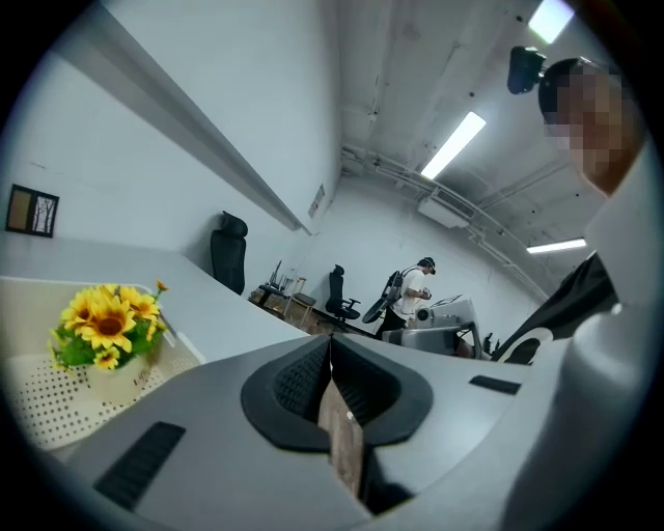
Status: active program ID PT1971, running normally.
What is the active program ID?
The active program ID is PT1971.
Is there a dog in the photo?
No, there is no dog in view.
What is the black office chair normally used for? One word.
Sitting
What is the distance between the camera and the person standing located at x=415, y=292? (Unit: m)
about 1.74 meters
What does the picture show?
A fisheye view from a gripper over a grey table shows a pot of yellow artificial-looking flowers in a white basket, with people and office chairs in a white room.
